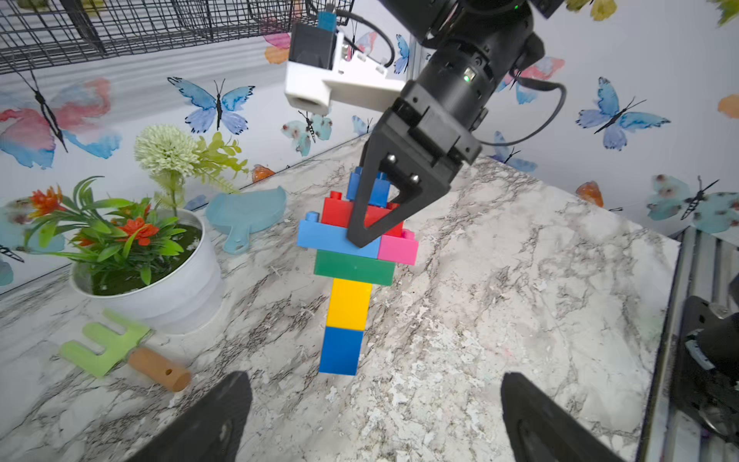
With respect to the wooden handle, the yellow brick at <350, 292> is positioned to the right in the frame.
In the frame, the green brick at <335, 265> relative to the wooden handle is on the right.
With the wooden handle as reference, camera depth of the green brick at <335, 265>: closer.
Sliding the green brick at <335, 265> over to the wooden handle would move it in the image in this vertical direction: down.
